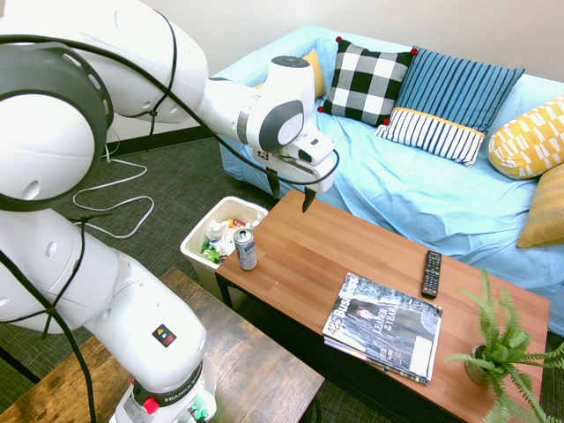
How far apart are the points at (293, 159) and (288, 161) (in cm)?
1.6
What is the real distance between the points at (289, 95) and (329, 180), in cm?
20.5
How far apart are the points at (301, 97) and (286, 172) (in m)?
0.196
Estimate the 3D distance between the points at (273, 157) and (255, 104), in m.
0.208
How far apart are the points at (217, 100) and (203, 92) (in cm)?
22.0
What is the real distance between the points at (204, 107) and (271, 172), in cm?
42.4
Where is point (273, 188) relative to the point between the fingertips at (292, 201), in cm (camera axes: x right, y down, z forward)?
-4.5, -3.2, -0.4
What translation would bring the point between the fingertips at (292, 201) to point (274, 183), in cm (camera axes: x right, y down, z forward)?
-4.3, -4.2, -1.7
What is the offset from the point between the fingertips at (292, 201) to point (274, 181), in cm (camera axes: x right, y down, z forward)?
-4.2, -4.7, -2.4
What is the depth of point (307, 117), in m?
0.650
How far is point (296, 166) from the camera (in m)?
0.732
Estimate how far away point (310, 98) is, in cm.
62.5
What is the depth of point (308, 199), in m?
0.786
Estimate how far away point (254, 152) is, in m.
0.796
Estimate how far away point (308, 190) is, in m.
0.765
